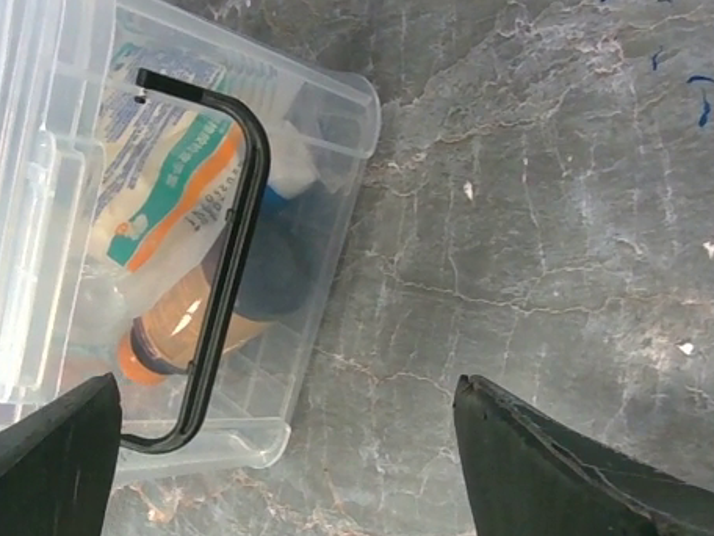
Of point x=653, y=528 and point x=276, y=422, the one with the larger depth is point x=276, y=422.
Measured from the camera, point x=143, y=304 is 9.2in away.
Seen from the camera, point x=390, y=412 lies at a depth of 9.1in.
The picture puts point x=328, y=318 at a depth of 10.2in.
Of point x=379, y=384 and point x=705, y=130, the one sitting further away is point x=379, y=384.
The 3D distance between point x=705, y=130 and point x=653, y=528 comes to 5.1in.
